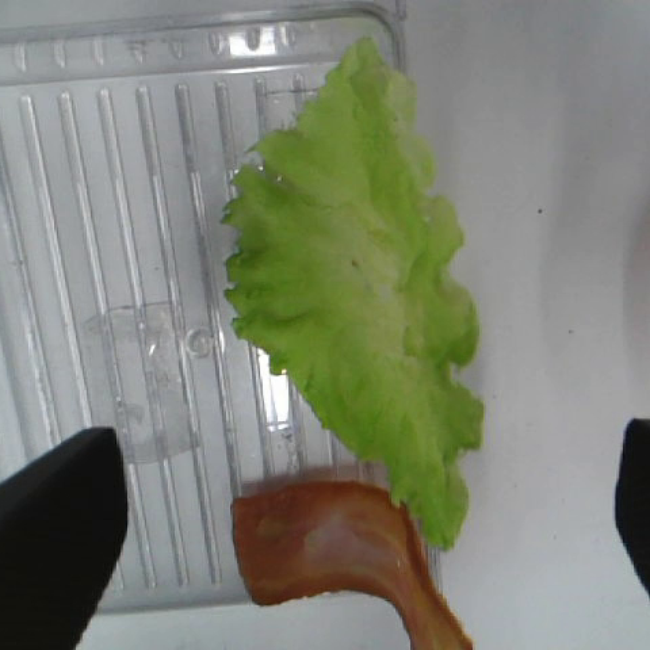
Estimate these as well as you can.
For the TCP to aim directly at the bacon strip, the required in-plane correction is 1cm left and 8cm down.
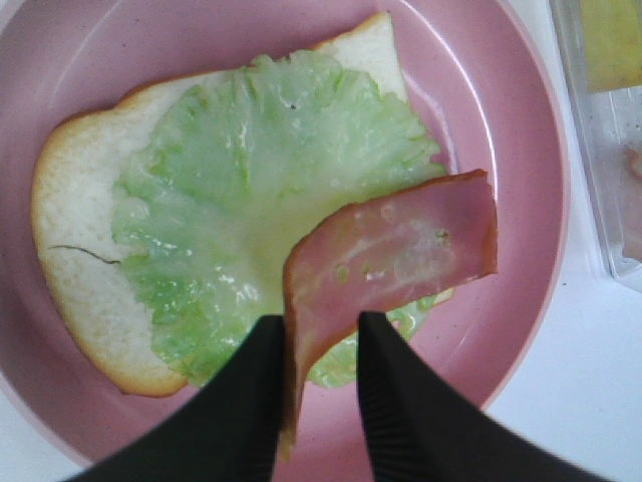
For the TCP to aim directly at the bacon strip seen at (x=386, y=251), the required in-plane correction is 2cm right and 1cm up.
